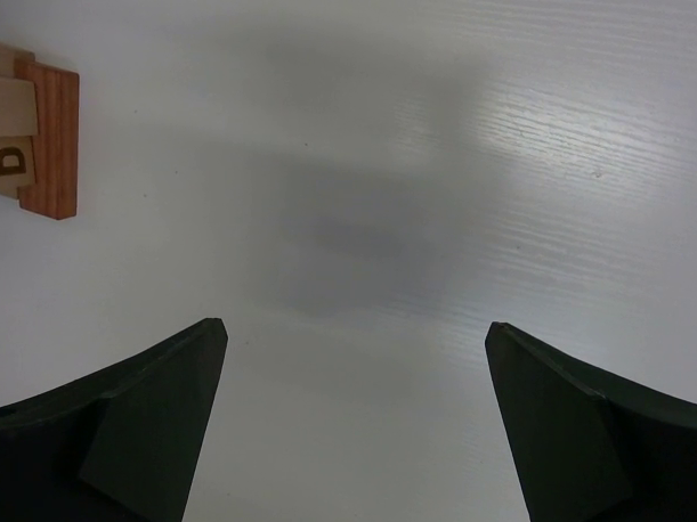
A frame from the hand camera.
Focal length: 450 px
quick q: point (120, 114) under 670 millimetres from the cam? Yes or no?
yes
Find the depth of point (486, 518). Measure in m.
~0.301 metres
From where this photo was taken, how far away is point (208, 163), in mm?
~268 millimetres
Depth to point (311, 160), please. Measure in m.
~0.254 metres
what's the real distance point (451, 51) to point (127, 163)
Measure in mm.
~200 millimetres
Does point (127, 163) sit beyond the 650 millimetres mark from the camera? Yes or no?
no
